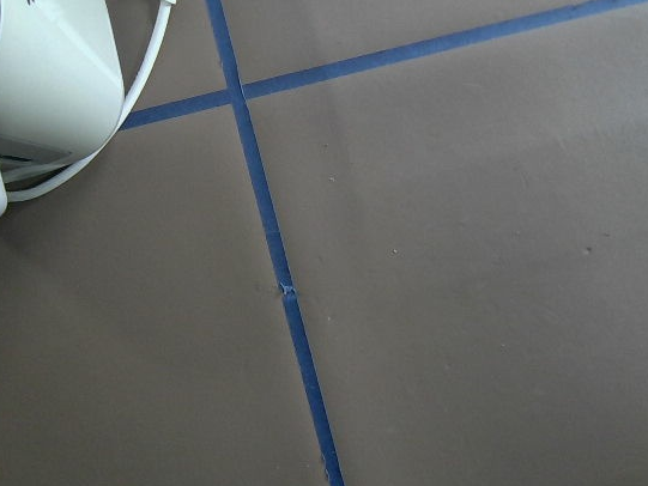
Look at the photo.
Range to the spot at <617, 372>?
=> 15.3 in.
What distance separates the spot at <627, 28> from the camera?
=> 14.8 in.
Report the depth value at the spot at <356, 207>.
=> 14.6 in.
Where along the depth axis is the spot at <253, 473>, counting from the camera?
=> 14.8 in.
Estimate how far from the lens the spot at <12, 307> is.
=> 14.1 in.
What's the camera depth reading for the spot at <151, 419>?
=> 14.6 in.
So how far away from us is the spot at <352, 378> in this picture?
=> 14.9 in.
